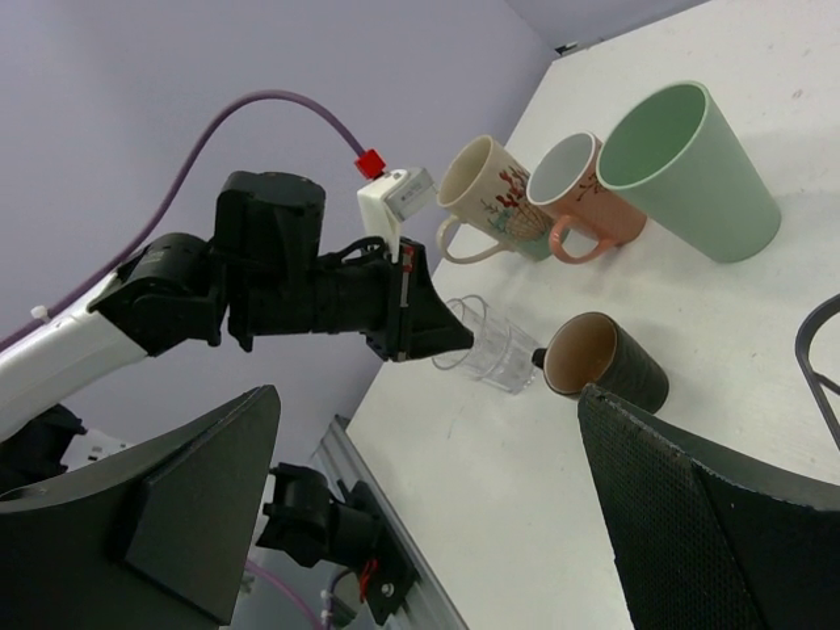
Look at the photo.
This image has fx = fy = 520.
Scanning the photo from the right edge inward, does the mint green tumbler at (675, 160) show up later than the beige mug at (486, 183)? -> No
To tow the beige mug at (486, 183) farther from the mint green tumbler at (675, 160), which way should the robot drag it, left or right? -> Left
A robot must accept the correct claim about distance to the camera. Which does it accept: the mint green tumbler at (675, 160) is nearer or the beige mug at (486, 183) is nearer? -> The mint green tumbler is nearer
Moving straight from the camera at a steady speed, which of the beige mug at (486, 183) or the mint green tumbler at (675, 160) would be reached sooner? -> The mint green tumbler
